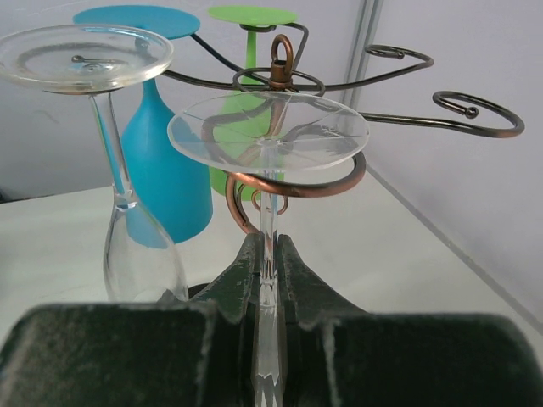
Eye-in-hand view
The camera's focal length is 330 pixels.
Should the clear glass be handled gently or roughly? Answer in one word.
Gently

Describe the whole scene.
A curly, copper-brown metal rack holds upside-down stemmed glasses, with clear, blue and green ones in view. A dark gripper at the bottom of the view is around the stem of a clear glass. The rack stands on a white surface with pale walls behind it.

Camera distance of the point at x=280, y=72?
~19 cm

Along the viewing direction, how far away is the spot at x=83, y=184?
~66 cm

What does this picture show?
It shows a dark gripper at the stem of a clear upside-down glass, next to a curly metal rack with blue and green glasses behind.

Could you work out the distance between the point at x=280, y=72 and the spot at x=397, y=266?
~42 cm

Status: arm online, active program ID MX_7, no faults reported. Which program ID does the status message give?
Program ID MX_7

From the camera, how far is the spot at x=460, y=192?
~57 cm

